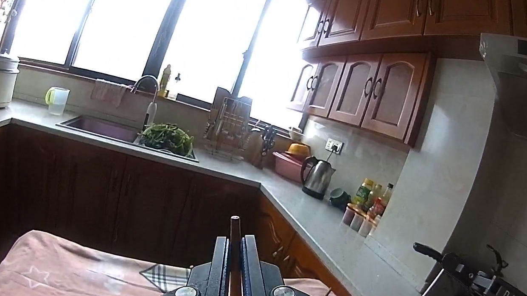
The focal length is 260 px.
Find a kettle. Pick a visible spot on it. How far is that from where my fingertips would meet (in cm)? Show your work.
Where the fingertips would meet: pixel (231, 245), depth: about 13.1 cm
Kettle: pixel (319, 176), depth: about 151.0 cm
Forward = object depth - fingertip depth = 151.0 - 13.1 = 137.9 cm
Right of the fingertips: about 52.1 cm
Down from the fingertips: about -3.6 cm
Distance = sqrt(forward^2 + right^2 + down^2) = sqrt(137.9^2 + 52.1^2 + (-3.6)^2) = 147.5 cm
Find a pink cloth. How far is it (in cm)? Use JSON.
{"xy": [50, 283], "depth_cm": 36.6}
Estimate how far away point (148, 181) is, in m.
1.270
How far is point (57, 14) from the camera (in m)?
1.408
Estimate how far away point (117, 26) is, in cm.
160.0
